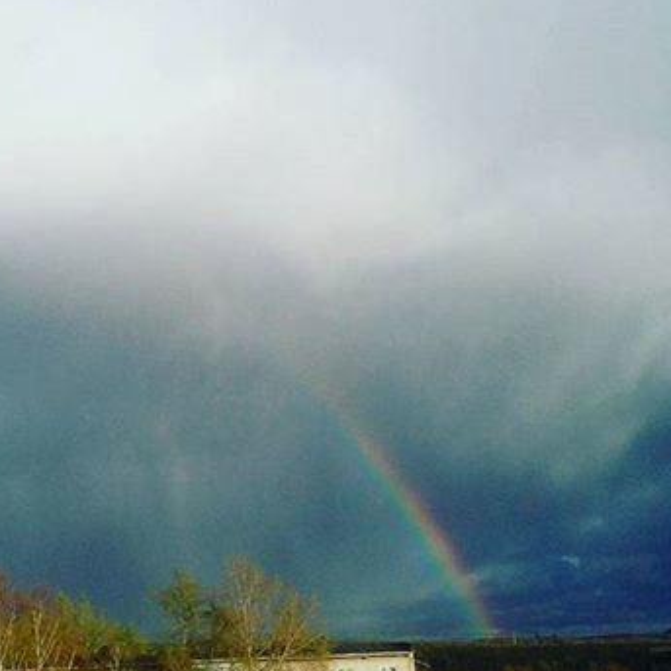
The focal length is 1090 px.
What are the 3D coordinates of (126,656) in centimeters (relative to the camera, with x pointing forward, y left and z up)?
(5956, 1114, -1723)

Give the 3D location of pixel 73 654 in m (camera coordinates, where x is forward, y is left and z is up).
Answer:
(52.92, 12.36, -15.16)

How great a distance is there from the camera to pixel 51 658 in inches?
2070

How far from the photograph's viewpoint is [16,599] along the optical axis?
54.9m

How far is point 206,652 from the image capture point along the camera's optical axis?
54544 mm

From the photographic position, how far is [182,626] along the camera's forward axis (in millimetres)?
53462

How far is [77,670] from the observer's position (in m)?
54.2

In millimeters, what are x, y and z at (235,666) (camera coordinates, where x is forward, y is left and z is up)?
(51999, 4648, -15620)

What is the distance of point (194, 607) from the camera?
2101 inches

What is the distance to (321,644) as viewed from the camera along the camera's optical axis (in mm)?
53939

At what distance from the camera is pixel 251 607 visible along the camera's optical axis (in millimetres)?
51814

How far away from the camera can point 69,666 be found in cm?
4958
